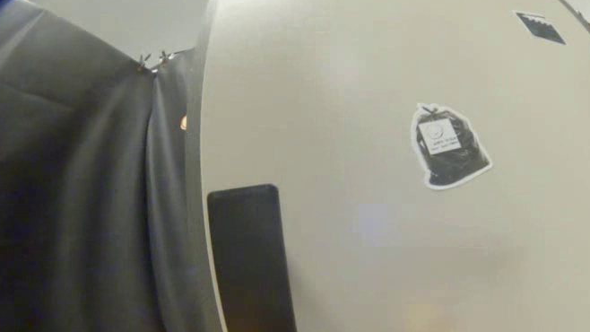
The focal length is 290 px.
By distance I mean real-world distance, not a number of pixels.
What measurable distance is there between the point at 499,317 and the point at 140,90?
1.086 meters

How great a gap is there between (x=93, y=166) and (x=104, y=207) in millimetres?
130

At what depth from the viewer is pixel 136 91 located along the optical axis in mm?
867

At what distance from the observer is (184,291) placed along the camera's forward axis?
65.4 cm

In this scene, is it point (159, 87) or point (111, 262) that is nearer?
point (111, 262)

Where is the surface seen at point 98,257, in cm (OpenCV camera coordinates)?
(-49.5, 20.9, 57.4)

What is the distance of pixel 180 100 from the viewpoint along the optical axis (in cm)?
91.1

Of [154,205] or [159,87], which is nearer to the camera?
[154,205]

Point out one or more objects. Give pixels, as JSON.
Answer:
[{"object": "dark bag-shaped sticker", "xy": [447, 146]}, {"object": "small dark square sticker", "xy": [540, 28]}]

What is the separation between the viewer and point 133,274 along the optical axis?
62.2cm

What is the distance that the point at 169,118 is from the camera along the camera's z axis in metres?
0.867

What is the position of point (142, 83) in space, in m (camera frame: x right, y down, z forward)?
(-0.534, -0.367, 0.901)

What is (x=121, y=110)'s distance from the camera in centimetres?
78.7

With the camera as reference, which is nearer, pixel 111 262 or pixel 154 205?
pixel 111 262

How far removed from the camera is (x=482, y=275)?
0.113 meters

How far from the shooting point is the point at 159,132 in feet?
2.752

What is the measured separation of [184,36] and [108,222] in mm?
973

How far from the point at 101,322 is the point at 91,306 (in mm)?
52
